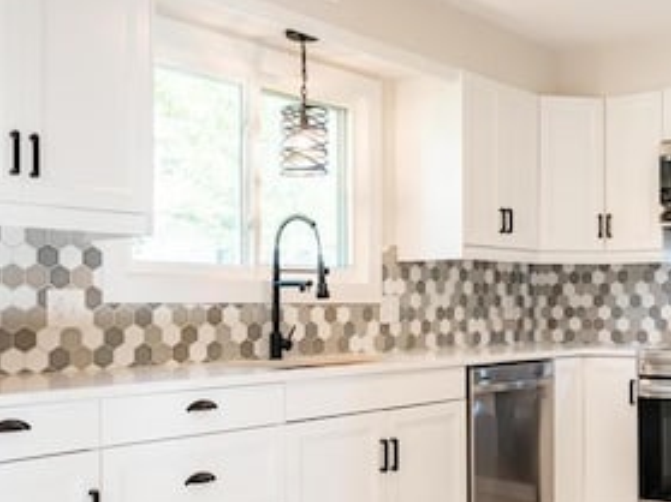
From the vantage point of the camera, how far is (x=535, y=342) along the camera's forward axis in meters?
4.82

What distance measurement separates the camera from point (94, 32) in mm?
2756

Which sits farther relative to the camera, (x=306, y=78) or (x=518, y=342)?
(x=518, y=342)

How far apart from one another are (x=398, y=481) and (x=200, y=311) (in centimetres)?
94

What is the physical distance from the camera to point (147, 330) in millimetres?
3185

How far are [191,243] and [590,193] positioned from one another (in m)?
2.07

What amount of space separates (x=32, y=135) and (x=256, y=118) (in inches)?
44.5

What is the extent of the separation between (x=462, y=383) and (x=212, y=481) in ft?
3.94

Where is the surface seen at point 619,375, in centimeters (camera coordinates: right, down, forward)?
(132, 58, 402)

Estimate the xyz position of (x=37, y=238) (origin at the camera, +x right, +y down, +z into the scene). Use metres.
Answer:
(-0.88, -0.03, 2.92)

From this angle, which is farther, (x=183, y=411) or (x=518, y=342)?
(x=518, y=342)

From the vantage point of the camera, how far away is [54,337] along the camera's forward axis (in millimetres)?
2936

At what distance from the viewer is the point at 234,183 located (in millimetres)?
3566

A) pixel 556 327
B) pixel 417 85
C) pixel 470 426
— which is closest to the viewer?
pixel 470 426

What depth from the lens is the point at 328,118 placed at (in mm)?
3948

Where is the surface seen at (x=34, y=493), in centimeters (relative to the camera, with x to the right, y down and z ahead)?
(-71, 59, 229)

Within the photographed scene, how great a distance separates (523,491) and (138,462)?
1.86m

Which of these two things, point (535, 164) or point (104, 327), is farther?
point (535, 164)

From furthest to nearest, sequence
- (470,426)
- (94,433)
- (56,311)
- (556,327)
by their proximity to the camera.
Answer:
1. (556,327)
2. (470,426)
3. (56,311)
4. (94,433)

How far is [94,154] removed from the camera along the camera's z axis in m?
2.73

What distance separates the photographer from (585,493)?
410 cm

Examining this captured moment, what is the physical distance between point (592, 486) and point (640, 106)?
1868mm

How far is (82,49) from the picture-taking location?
273 centimetres
